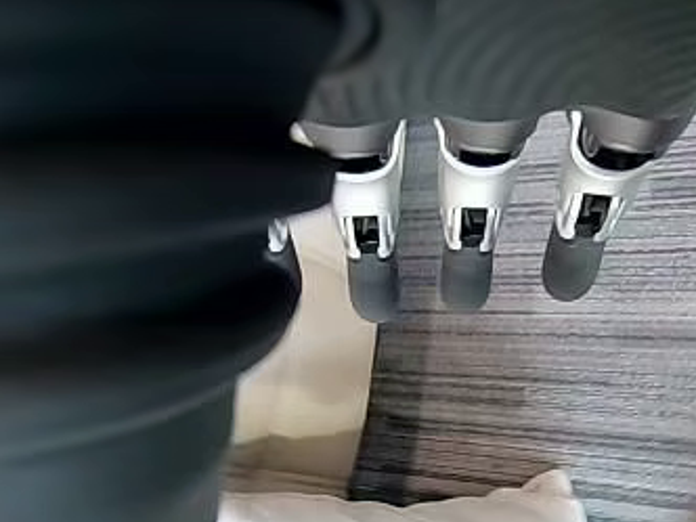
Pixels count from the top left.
the surface at [455, 325] depth estimate: 0.639 metres.
the surface at [219, 451] depth estimate: 0.074 metres.
the surface at [642, 13] depth estimate: 0.074 metres.
